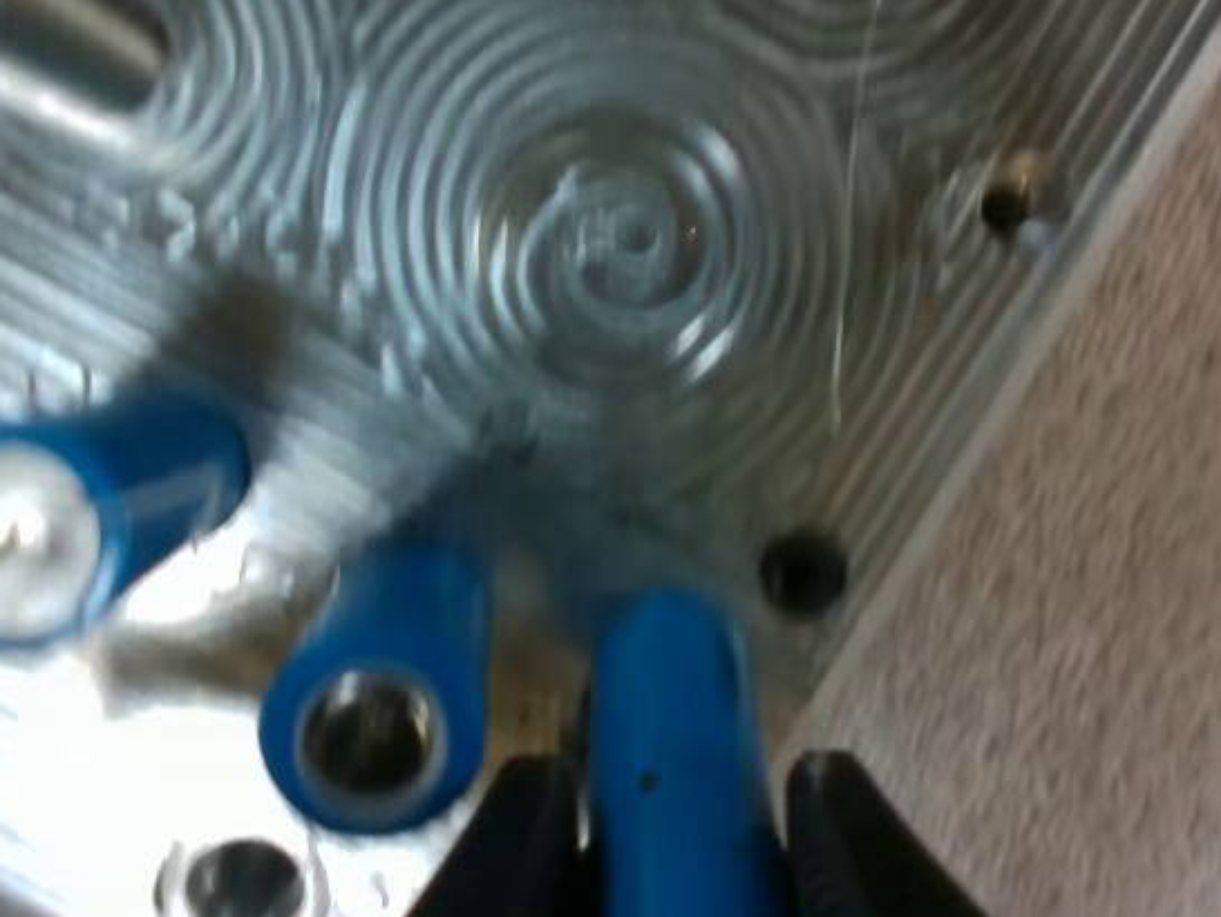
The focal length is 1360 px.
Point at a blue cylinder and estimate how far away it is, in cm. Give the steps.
Location: (25, 524)
Opposite edges: (51, 419), (96, 619)
Span in pixels = sqrt((96 - 51)**2 + (619 - 419)**2) = 205 px
True span ~ 1.6 cm
Distance = focal length * true span / span in pixels = 1360 * 1.6 / 205 = 10.6 cm
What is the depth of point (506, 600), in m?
0.157
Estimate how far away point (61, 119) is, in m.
0.146
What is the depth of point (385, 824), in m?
0.110
